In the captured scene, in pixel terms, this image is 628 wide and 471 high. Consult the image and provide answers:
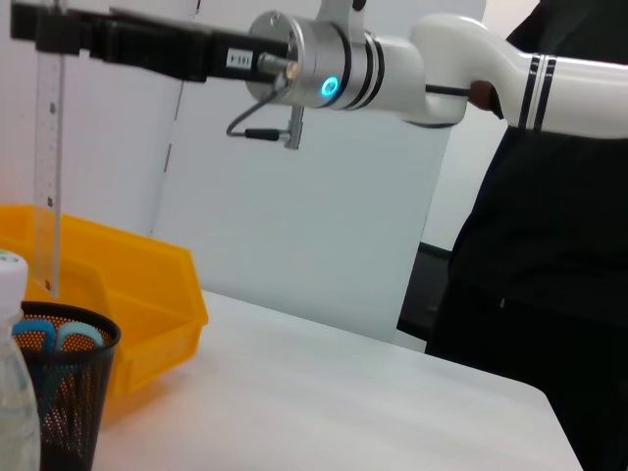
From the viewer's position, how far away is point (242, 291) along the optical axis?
910 mm

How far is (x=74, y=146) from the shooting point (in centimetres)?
67.3

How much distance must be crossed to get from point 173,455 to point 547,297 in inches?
26.75

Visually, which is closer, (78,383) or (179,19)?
(78,383)

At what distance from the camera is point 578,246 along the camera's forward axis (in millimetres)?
897

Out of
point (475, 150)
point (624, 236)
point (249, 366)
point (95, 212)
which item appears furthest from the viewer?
point (475, 150)

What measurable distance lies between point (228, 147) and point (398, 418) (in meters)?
0.473

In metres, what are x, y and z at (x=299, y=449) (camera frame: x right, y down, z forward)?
(-0.006, 0.172, 0.485)

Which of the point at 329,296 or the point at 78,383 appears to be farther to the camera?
the point at 329,296

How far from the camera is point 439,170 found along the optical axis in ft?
2.820

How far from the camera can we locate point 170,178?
89.9 centimetres

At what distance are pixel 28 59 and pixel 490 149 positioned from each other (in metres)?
1.984

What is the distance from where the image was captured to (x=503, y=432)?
2.055 feet

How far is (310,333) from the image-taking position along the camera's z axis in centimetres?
80.5

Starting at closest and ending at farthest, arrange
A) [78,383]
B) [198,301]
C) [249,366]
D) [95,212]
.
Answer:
[78,383], [198,301], [249,366], [95,212]

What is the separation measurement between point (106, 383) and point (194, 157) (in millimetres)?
576

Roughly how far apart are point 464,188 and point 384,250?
157.5 cm

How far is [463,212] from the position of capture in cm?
235.3

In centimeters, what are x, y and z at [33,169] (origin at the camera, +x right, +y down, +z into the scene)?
(-28.0, -7.0, 61.8)

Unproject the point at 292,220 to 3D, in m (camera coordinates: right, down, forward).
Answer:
(-0.020, -0.026, 0.887)

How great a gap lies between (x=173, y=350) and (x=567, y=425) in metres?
0.713

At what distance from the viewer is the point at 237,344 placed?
0.694 meters

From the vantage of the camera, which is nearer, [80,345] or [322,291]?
[80,345]
